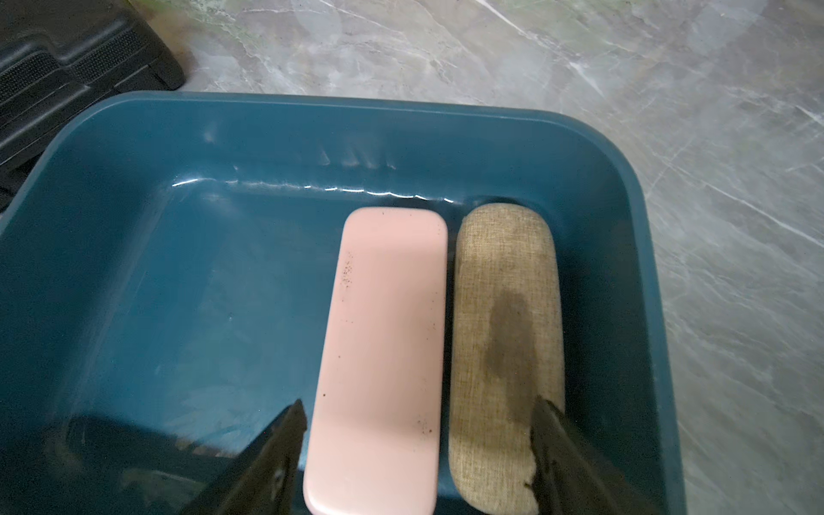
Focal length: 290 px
In the image, the sideways direction away from the stained tan case near <507, 337> for the gripper is left.
The sideways direction that takes the gripper away from the pink case near <376, 419> is right.
In this shot, the vertical image direction of the pink case near <376, 419> with respect to the stained tan case near <507, 337> is down.
